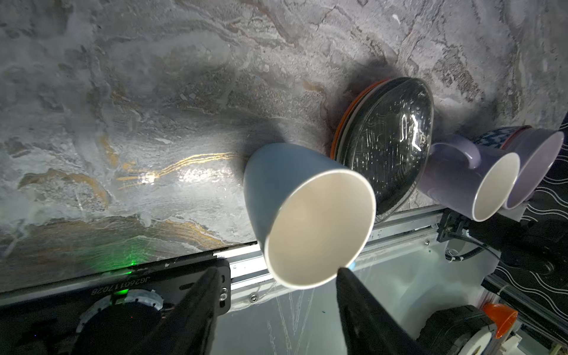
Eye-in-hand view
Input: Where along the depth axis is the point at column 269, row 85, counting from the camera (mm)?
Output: Approximately 188 mm.
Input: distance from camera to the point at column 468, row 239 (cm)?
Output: Approximately 40.6 cm.
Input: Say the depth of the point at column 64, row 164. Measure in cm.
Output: Approximately 15.0 cm.
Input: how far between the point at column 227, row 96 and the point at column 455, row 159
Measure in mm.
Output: Approximately 284 mm.
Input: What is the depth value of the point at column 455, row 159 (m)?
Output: Approximately 0.251 m.
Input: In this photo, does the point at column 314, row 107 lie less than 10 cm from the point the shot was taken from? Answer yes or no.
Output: No.
